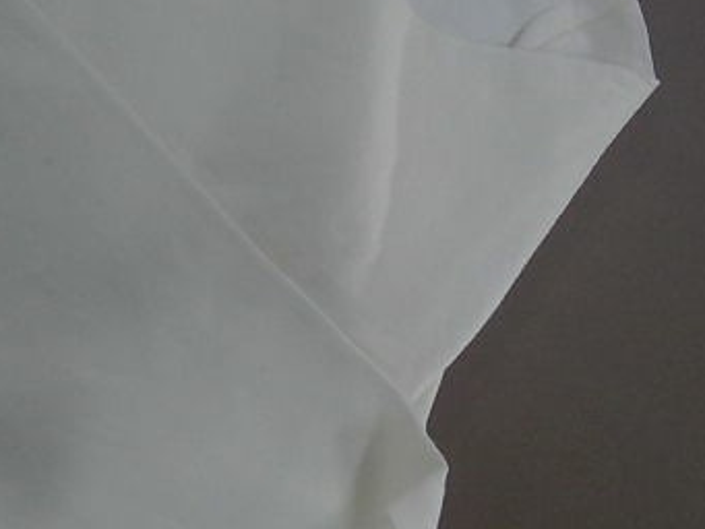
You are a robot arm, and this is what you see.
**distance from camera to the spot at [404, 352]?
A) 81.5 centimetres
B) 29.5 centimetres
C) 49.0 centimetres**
B

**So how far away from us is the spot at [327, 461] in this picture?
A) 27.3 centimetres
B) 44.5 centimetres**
A

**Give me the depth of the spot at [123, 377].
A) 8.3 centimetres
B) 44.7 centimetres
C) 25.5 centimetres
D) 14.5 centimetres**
C

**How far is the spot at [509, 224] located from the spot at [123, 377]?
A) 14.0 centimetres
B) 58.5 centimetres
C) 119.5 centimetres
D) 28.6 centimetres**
A

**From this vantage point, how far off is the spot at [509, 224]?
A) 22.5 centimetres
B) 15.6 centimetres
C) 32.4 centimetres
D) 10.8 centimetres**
C

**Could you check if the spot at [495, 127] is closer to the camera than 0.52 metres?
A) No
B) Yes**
B

